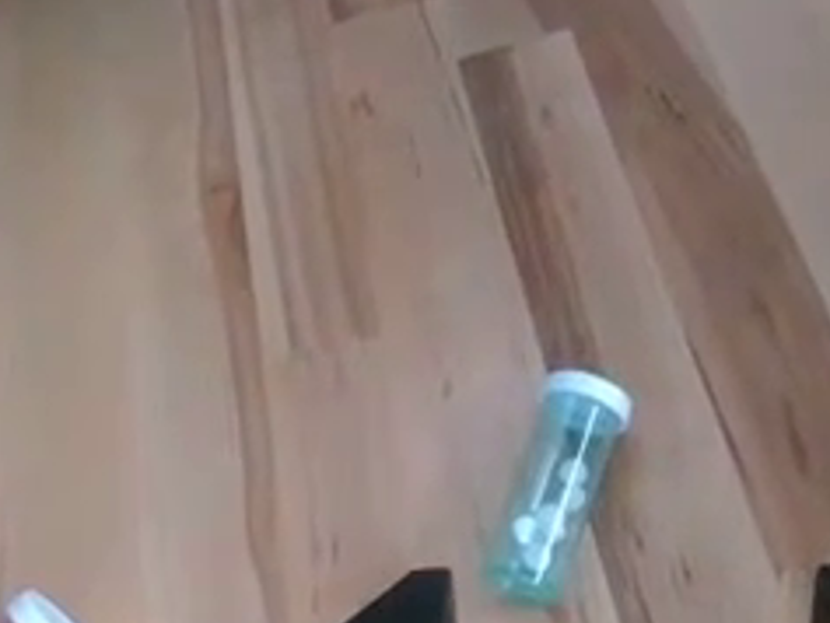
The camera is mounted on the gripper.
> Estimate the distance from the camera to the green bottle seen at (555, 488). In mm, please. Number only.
318
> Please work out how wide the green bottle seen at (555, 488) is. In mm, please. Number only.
24
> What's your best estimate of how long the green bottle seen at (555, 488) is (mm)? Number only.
66
